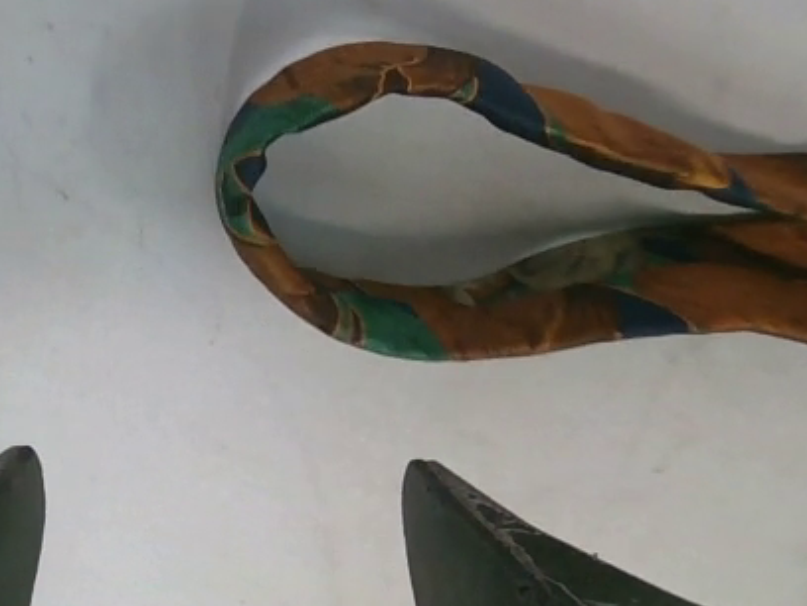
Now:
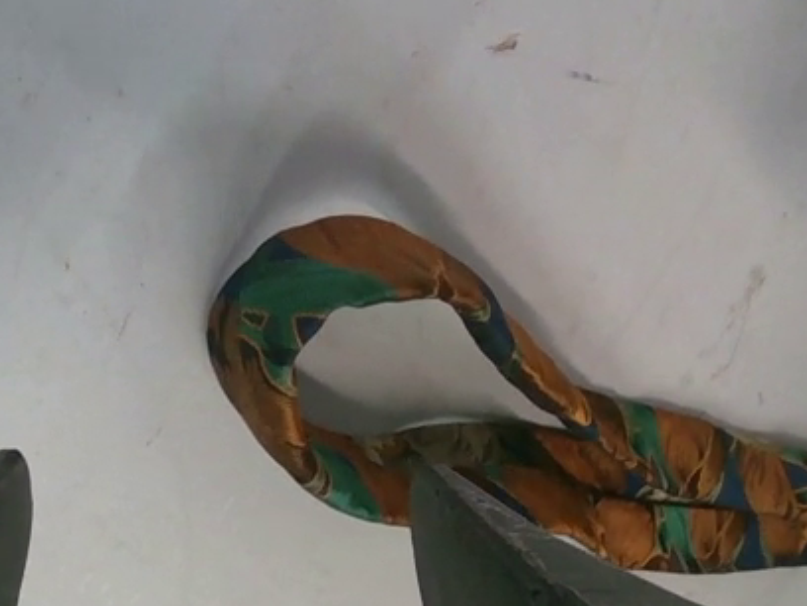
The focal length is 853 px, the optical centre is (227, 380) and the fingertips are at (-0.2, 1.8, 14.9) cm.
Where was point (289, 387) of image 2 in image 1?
[257, 235]
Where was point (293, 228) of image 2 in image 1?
[262, 86]
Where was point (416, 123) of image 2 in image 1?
out of view
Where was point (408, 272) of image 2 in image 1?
[352, 80]
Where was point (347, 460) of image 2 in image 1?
[405, 305]
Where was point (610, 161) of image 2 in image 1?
out of view
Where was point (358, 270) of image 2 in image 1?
[297, 96]
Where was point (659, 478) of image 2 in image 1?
out of view
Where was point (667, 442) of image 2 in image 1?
out of view
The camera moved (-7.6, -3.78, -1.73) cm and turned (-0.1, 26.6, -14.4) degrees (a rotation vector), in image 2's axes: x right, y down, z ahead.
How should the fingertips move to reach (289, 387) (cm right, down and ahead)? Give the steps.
Match in image 1: (257, 235)
Lens distortion: small
Corrected for the turn = (257, 235) rotated by (0.1, -26.6, 14.4) degrees = (-118, 181)
Disparity in x = -118 - 289 = -407 px
Pixels from centre = -118 - 227 = -345 px
Depth = (focal length * move right - pixels from centre * move ahead) / disparity = (853 * (-7.6) - (-345) * (-1.73)) / (-407) = (-6482.8 - 596.85) / (-407) = -7079.65 / (-407) = 17.4 cm
Right of the camera = (x - centre x) * depth / focal length = (289 - 227) * 17.4 / 853 = 1.3 cm
Down from the camera = (y - centre y) * depth / focal length = (387 - 380) * 17.4 / 853 = 0.1 cm
Offset = (right, down, depth) - fingertips = (1.3, 0.1, 17.4) - (-0.2, 1.8, 14.9) = (1.5, -1.7, 2.5) cm
Between the fingers? no
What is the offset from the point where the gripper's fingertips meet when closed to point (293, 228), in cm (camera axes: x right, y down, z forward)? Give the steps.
Match in image 1: (262, 86)
Lens distortion: small
Corrected for the turn = (262, 86) rotated by (0.1, -26.6, 14.4) degrees = (-70, 30)
Disparity in x = -70 - 293 = -363 px
Pixels from centre = -70 - 227 = -297 px
Depth = (focal length * move right - pixels from centre * move ahead) / disparity = (853 * (-7.6) - (-297) * (-1.73)) / (-363) = (-6482.8 - 513.81) / (-363) = -6996.61 / (-363) = 19.3 cm
Right of the camera = (x - centre x) * depth / focal length = (293 - 227) * 19.3 / 853 = 1.5 cm
Down from the camera = (y - centre y) * depth / focal length = (228 - 380) * 19.3 / 853 = -3.4 cm
Offset = (right, down, depth) - fingertips = (1.5, -3.4, 19.3) - (-0.2, 1.8, 14.9) = (1.7, -5.2, 4.4) cm
Between the fingers? no
